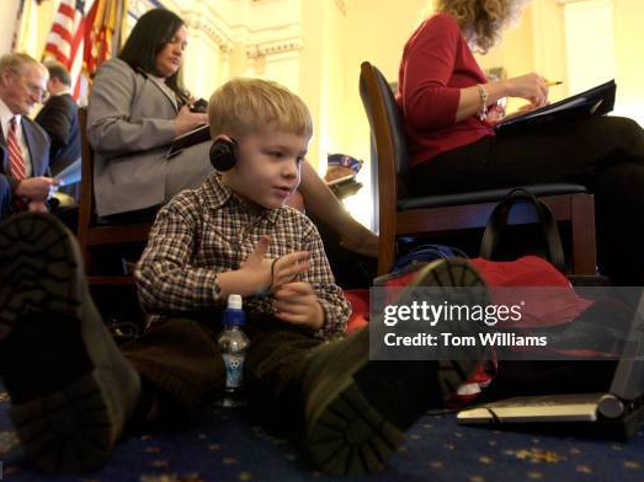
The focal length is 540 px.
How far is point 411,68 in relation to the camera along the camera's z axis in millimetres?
1417

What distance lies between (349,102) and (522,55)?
1.69 metres

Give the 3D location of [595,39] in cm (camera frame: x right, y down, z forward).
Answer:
(219, -161, 441)

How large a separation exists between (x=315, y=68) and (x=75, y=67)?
95.4 inches

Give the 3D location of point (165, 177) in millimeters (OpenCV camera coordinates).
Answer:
(-419, -170, 1427)

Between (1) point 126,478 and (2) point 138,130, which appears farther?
(2) point 138,130

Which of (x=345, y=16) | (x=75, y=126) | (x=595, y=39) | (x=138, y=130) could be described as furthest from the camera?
(x=345, y=16)

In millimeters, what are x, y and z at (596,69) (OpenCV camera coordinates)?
(2181, -1366, 4375)

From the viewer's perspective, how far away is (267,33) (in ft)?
17.6

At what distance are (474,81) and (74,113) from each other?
2027mm

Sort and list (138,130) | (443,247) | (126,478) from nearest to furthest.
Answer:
(126,478) → (443,247) → (138,130)

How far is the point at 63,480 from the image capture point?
448 millimetres

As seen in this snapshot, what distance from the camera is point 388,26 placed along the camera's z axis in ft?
18.5

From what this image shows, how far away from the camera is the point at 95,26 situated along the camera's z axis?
3500 mm

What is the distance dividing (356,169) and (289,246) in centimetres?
159

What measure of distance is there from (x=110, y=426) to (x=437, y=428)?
0.43 meters

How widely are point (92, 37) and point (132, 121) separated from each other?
2359 mm

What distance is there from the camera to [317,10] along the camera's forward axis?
5316mm

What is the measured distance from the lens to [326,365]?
519 millimetres

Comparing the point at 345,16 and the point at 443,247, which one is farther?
the point at 345,16

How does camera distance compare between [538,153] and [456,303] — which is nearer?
[456,303]

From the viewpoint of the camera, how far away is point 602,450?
618mm

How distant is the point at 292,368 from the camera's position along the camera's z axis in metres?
0.62
